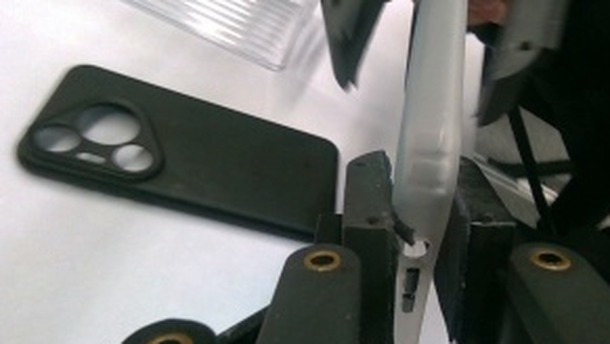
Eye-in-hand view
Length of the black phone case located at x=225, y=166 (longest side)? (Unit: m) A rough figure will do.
about 0.16 metres

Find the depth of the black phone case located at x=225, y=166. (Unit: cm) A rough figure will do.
about 25 centimetres

